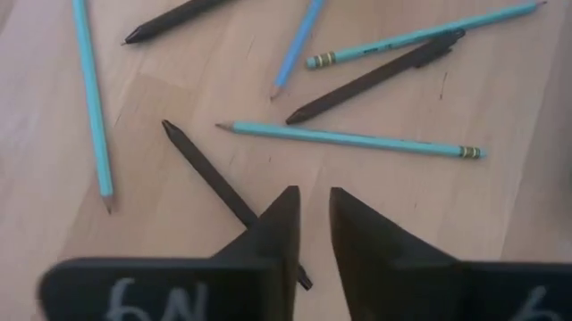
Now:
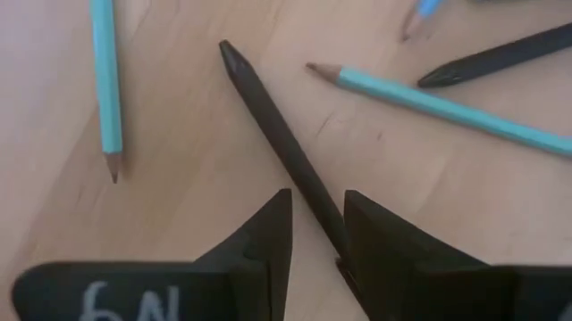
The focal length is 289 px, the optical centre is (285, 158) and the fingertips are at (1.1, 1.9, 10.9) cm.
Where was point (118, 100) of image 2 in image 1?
[108, 164]
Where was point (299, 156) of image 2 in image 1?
[222, 182]
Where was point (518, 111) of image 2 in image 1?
[355, 127]
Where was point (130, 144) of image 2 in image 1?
[117, 190]
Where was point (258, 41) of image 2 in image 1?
[186, 116]
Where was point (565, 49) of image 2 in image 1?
[374, 86]
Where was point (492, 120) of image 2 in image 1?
[337, 136]
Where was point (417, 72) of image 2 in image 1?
[285, 115]
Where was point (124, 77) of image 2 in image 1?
[110, 150]
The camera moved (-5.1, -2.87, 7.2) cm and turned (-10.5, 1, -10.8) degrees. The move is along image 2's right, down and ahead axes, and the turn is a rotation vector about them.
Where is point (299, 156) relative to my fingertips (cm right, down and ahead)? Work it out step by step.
In image 1: (222, 182)
Lens distortion: small
With the camera's turn undone = (222, 182) rotated by (10.5, -1, 10.8) degrees = (218, 116)
Shift in x = 218 - 299 = -81 px
Pixels from centre = 218 - 285 = -67 px
Depth = (focal length * move right - pixels from centre * move ahead) / shift = (289 * (-5.1) - (-67) * 7.2) / (-81) = (-1473.9 - (-482.4)) / (-81) = -991.5 / (-81) = 12.2 cm
Right of the camera = (x - centre x) * depth / focal length = (299 - 285) * 12.2 / 289 = 0.6 cm
Down from the camera = (y - centre y) * depth / focal length = (156 - 158) * 12.2 / 289 = -0.1 cm
Offset = (right, down, depth) - fingertips = (0.6, -0.1, 12.2) - (1.1, 1.9, 10.9) = (-0.5, -2.0, 1.3) cm
Would closing now pinch that exact spot? no
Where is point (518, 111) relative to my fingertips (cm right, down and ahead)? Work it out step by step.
In image 1: (355, 127)
Lens distortion: small
With the camera's turn undone = (355, 127) rotated by (10.5, -1, 10.8) degrees = (362, 86)
Shift in x = 362 - 518 = -156 px
Pixels from centre = 362 - 285 = 77 px
Depth = (focal length * move right - pixels from centre * move ahead) / shift = (289 * (-5.1) - 77 * 7.2) / (-156) = (-1473.9 - 554.4) / (-156) = -2028.3 / (-156) = 13.0 cm
Right of the camera = (x - centre x) * depth / focal length = (518 - 285) * 13.0 / 289 = 10.5 cm
Down from the camera = (y - centre y) * depth / focal length = (111 - 158) * 13.0 / 289 = -2.1 cm
Offset = (right, down, depth) - fingertips = (10.5, -2.1, 13.0) - (1.1, 1.9, 10.9) = (9.4, -4.0, 2.1) cm
Would closing now pinch that exact spot? no
